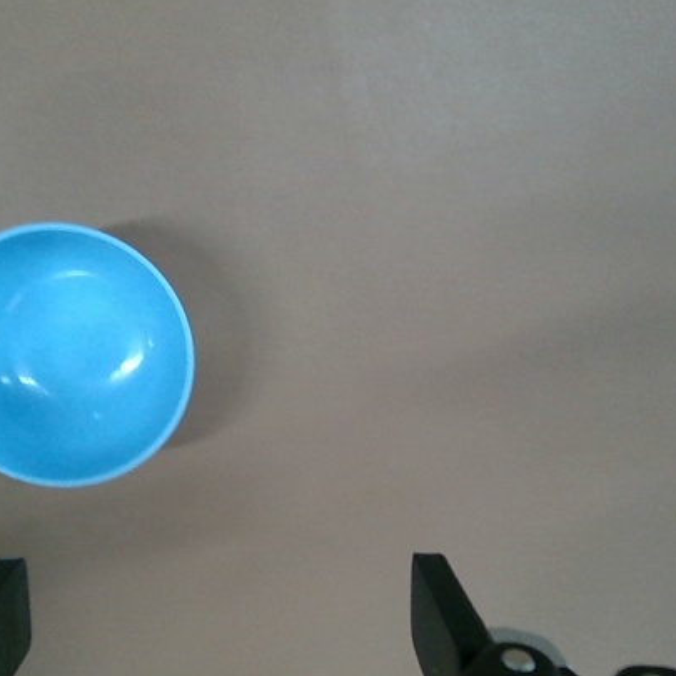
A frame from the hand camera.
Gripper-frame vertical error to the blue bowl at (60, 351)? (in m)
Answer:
It's 0.029 meters up.
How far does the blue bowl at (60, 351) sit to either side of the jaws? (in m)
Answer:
It's 0.105 meters left.
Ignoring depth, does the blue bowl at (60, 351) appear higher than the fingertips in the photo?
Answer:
Yes.
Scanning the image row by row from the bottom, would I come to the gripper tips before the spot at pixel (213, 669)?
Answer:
No.
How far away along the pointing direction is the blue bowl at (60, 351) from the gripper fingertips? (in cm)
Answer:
20.6 centimeters more.
